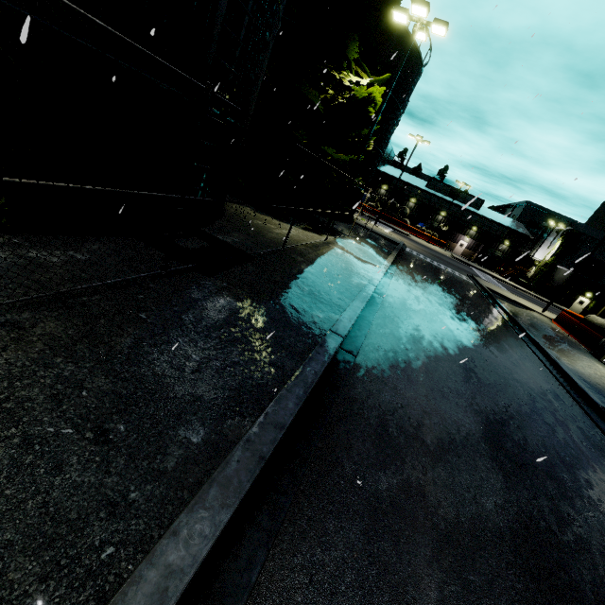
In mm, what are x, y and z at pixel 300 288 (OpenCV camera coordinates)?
(-65, -379, 8359)

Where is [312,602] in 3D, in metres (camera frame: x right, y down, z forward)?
(0.08, 2.33, 2.35)

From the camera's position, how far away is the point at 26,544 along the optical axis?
6.93 feet

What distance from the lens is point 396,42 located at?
61.1 feet

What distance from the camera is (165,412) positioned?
11.3 feet

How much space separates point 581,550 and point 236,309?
609cm

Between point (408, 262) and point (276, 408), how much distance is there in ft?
65.5

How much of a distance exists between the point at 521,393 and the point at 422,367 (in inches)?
133

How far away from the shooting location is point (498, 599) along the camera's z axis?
296 cm

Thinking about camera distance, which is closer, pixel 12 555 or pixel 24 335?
pixel 12 555

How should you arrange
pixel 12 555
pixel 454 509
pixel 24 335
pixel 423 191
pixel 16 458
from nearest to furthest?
1. pixel 12 555
2. pixel 16 458
3. pixel 24 335
4. pixel 454 509
5. pixel 423 191

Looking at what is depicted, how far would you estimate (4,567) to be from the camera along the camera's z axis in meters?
1.99

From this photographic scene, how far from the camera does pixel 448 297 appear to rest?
15906 mm

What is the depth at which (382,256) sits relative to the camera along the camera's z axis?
19.5 metres

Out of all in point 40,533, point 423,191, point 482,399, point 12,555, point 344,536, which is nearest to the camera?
point 12,555

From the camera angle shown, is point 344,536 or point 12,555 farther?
point 344,536

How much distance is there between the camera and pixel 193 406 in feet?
12.1

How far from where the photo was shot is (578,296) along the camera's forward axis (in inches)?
1766

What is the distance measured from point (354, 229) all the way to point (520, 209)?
69.6 m

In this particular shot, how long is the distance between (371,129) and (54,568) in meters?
17.0

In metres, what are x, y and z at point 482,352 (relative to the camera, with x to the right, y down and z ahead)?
(5.88, 1.62, 9.88)

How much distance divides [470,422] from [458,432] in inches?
26.4

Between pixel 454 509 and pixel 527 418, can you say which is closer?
pixel 454 509
